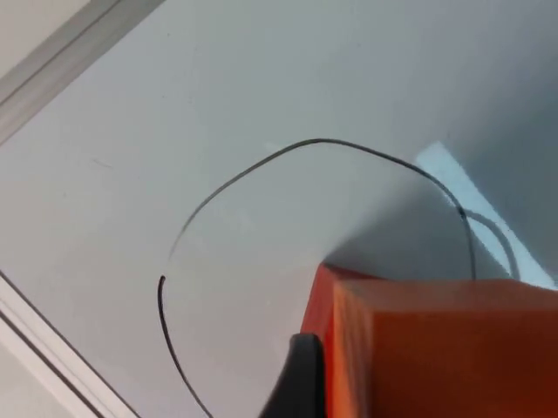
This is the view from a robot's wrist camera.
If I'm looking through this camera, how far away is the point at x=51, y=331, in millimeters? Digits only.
208
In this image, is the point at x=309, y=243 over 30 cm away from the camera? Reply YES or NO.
NO
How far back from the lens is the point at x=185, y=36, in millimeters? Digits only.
206
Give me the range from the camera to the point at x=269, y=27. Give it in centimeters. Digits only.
20.8
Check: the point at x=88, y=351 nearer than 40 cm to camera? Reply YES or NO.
YES
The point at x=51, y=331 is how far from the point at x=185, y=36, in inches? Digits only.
4.9
